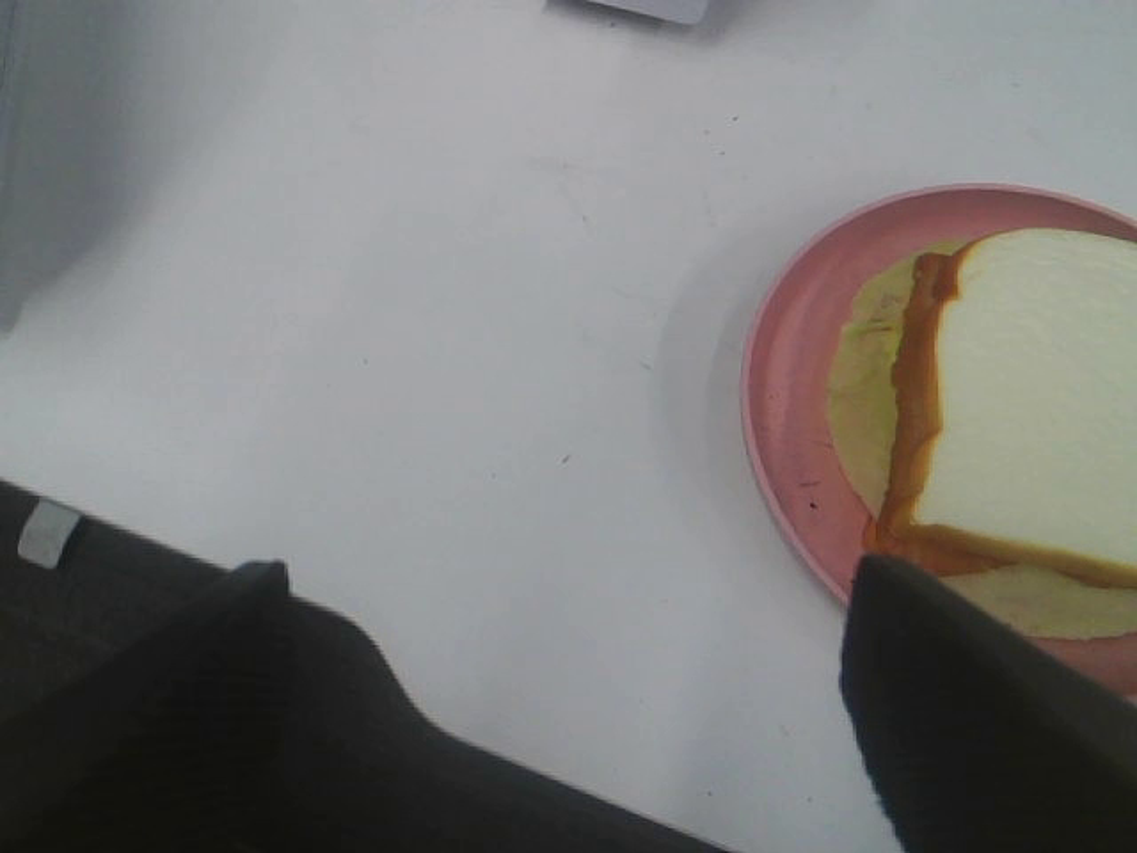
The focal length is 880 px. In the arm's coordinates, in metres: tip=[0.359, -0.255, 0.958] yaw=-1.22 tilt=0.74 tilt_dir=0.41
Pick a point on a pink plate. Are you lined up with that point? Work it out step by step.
Pink plate: pixel (819, 514)
Where the gripper would land if lowered vertically: (586, 696)
Error right in the picture ≈ 0.091 m
Error up in the picture ≈ 0.067 m
Picture right, in the arm's axes = (cos(yaw), sin(yaw)) = (cos(-1.22), sin(-1.22)) = (0.344, -0.939)
Picture up, in the arm's axes = (-sin(yaw), cos(yaw)) = (0.939, 0.344)
Move = error right × picture right + error up × picture up = 0.091 × (0.344, -0.939) + 0.067 × (0.939, 0.344) = (0.094, -0.062) m
Target = tip + move = (0.359, -0.255) + (0.094, -0.062) = (0.453, -0.317) m
Length of the move = √(0.094² + (-0.062)²) = 0.113 m
Lined up (within 0.02 m)? 0.113 ≥ 0.02, so no
